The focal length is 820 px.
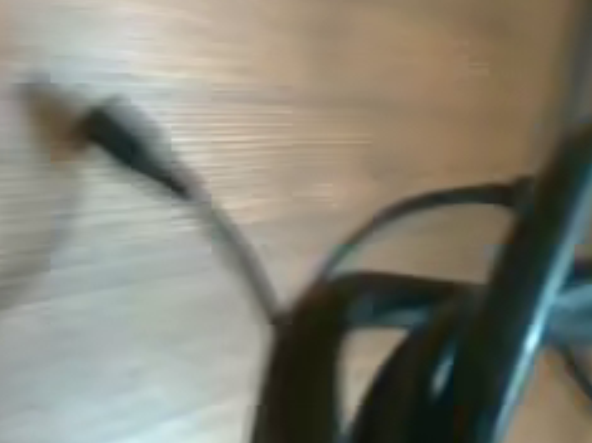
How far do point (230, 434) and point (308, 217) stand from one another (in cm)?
10.7

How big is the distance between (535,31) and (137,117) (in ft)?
1.141

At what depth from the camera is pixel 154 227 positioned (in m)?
0.318

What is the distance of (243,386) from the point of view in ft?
1.258

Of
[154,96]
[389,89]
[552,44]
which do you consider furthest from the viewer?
[552,44]

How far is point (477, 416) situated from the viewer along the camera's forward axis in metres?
0.083

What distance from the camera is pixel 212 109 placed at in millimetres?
328

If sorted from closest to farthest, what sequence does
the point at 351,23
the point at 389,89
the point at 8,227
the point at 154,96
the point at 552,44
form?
1. the point at 8,227
2. the point at 154,96
3. the point at 351,23
4. the point at 389,89
5. the point at 552,44

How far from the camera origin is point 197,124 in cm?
32.4

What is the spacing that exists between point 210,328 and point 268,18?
0.133m

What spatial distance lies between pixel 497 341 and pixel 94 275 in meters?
0.235

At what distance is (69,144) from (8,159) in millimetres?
22

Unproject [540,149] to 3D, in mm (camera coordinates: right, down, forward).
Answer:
(186, -55, 606)

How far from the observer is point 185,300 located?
34.0 centimetres

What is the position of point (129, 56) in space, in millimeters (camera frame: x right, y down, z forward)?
(-57, -57, 291)

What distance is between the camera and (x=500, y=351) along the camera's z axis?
0.085 m

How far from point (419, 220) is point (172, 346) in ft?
0.641

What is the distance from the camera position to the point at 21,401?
289mm

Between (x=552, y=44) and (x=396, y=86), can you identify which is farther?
(x=552, y=44)

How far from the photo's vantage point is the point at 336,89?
15.29 inches

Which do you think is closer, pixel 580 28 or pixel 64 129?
pixel 64 129

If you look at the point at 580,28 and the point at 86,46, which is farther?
the point at 580,28

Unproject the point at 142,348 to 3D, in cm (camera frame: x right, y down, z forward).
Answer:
(-5.9, 5.0, 32.8)
